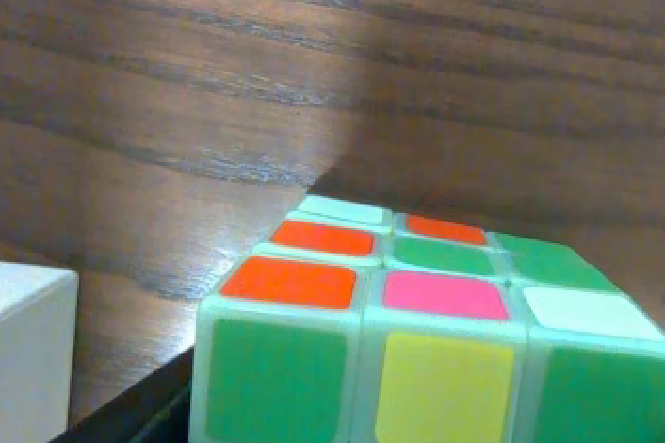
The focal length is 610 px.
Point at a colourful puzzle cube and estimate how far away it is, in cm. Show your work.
Pixel: (443, 328)
Endpoints: (359, 366), (519, 382)
Apparent size = √((519 - 359)² + (382 - 366)²) = 161 px
True size ≈ 1.8 cm
Distance from the camera = focal length · true size / apparent size = 610 · 1.8 / 161 = 6.8 cm
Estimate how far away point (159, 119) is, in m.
0.119
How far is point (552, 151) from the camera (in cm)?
12.2
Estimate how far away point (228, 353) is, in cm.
6.6
